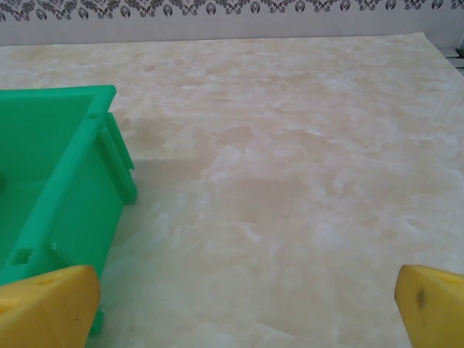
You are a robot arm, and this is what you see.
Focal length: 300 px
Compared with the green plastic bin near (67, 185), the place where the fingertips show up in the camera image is lower.
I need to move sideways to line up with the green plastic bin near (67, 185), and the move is 8.2cm to the left.
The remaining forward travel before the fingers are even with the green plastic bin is 5.2cm.
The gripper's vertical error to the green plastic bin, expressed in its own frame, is 0.5cm up.
